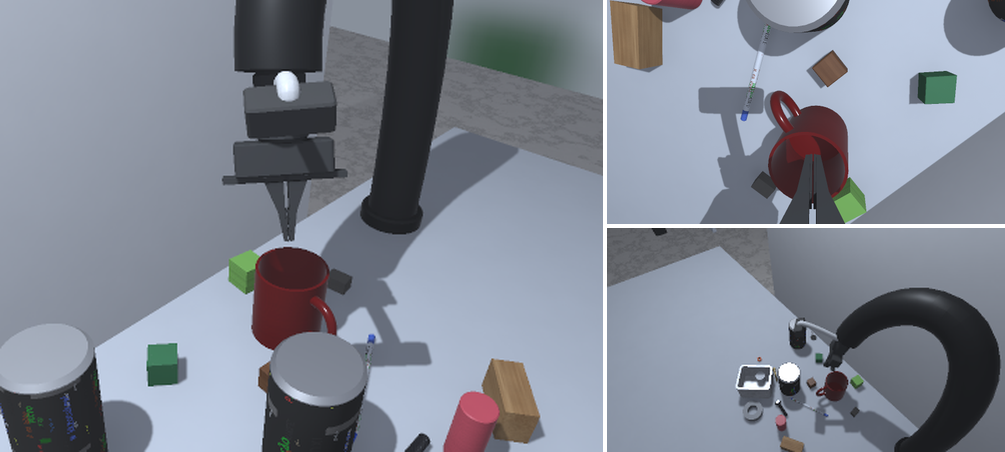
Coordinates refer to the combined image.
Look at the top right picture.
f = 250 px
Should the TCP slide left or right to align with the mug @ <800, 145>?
left
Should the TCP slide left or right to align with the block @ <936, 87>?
right
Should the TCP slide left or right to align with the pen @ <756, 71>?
left
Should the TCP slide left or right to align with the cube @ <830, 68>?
right
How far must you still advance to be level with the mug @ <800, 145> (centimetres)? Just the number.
11.7
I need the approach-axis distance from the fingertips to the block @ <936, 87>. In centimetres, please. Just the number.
10.6
